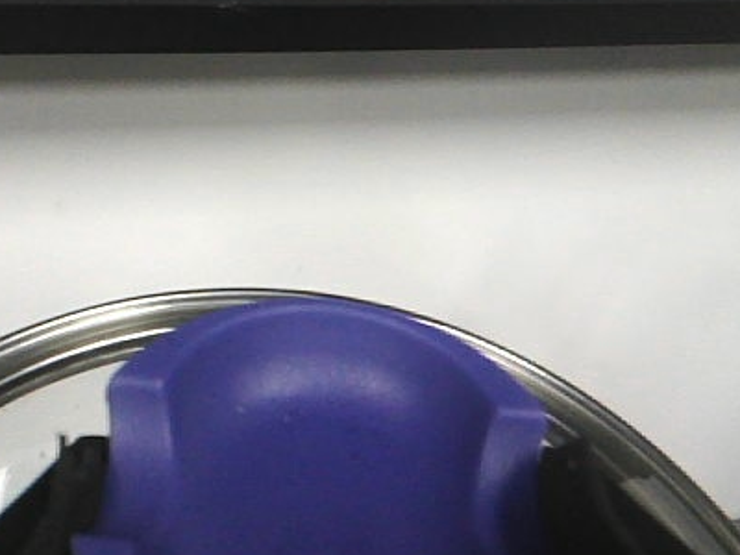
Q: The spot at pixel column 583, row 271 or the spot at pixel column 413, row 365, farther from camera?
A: spot at pixel column 583, row 271
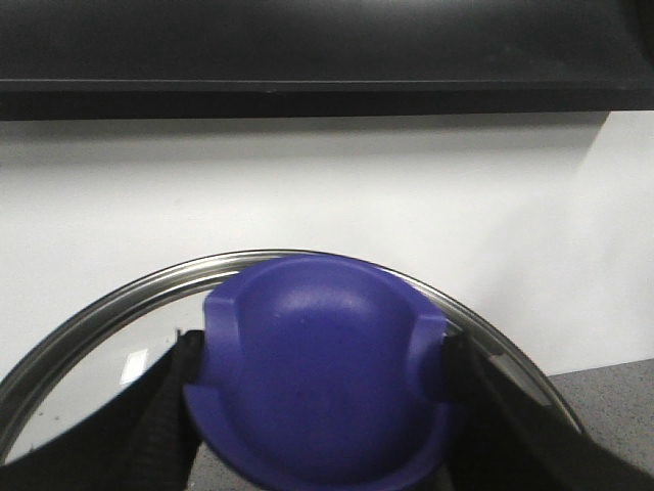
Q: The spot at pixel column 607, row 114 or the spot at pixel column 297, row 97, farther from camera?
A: spot at pixel column 607, row 114
